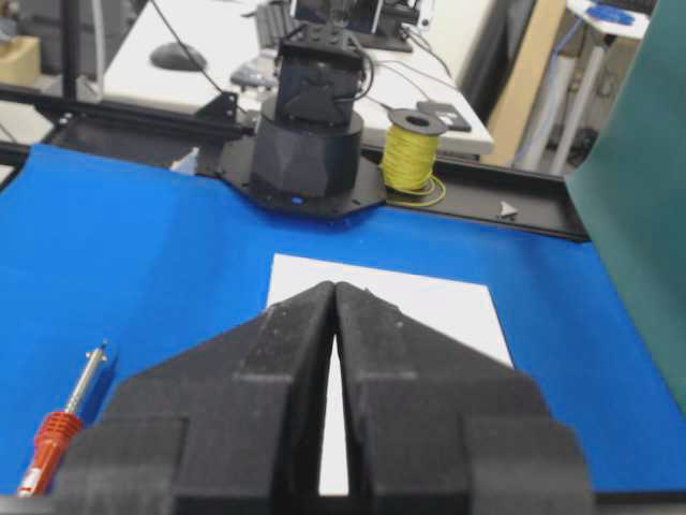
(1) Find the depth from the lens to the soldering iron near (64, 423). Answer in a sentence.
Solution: It's roughly 426 millimetres from the lens.
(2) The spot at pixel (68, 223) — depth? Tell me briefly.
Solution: About 673 millimetres.
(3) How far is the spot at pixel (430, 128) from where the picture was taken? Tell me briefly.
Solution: 817 millimetres, roughly.
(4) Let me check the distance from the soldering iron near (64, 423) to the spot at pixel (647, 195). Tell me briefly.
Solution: Roughly 557 millimetres.
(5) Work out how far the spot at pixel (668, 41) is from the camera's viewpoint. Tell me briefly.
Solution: Approximately 658 millimetres.
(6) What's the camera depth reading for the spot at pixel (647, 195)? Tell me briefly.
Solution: About 678 millimetres from the camera.
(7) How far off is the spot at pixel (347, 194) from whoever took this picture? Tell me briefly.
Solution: 769 millimetres or so.
